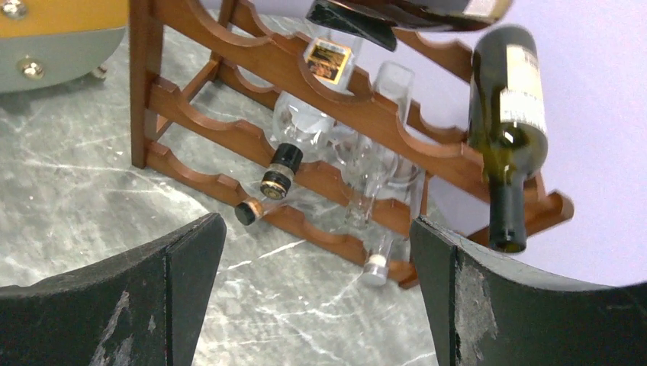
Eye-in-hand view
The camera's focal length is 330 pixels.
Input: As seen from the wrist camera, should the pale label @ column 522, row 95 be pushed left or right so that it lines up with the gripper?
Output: left
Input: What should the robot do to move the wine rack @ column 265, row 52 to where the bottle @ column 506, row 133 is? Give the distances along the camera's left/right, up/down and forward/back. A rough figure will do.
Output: right 22 cm, down 6 cm, forward 5 cm
